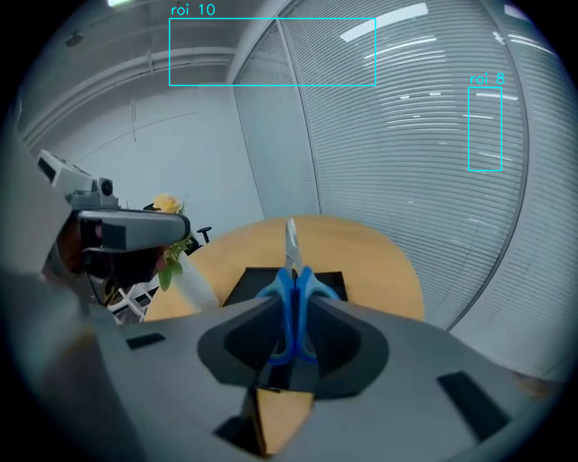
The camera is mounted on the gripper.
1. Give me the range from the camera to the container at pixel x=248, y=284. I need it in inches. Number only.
12.3
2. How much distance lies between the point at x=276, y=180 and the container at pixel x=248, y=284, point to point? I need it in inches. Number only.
46.5
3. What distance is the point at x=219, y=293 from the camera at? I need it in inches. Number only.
14.2
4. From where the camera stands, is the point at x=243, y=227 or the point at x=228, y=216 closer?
point at x=243, y=227
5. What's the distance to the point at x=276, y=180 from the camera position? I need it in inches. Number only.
51.6
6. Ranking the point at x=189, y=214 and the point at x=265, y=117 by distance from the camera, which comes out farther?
point at x=189, y=214
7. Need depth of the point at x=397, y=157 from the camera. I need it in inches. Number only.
18.4
